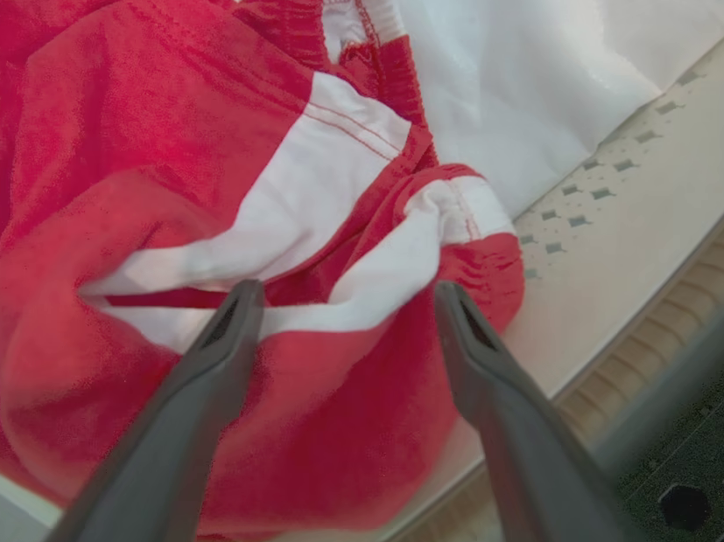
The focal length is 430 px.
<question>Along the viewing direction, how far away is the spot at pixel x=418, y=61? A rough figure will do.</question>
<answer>~7 inches</answer>
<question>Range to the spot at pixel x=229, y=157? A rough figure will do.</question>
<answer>~6 inches</answer>
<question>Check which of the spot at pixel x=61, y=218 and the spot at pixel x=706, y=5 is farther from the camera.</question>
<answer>the spot at pixel x=706, y=5</answer>
